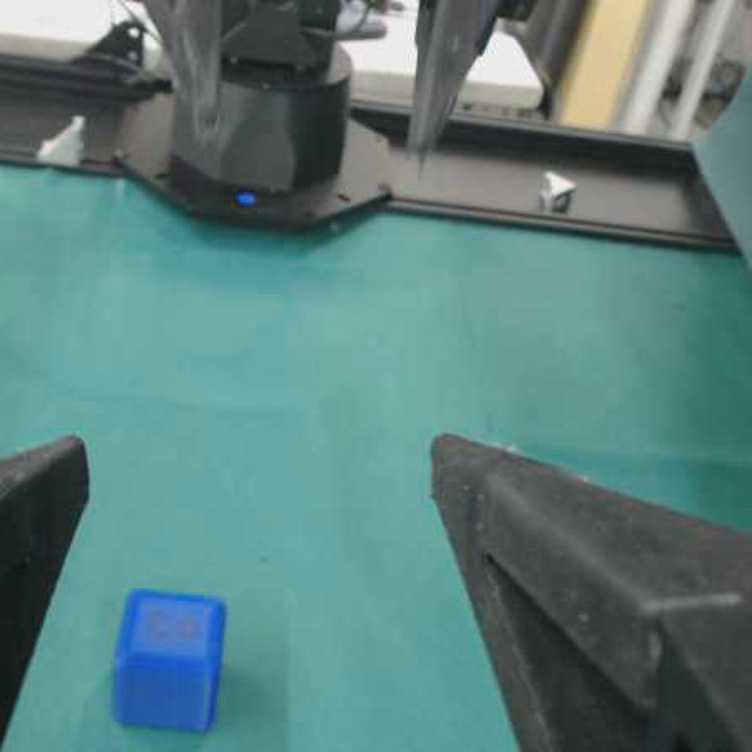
For my lab report, what is the width of the block (centimetres)? Digits only. Answer: 4
Which of the block and the black frame rail is at the front, depth-wise? Answer: block
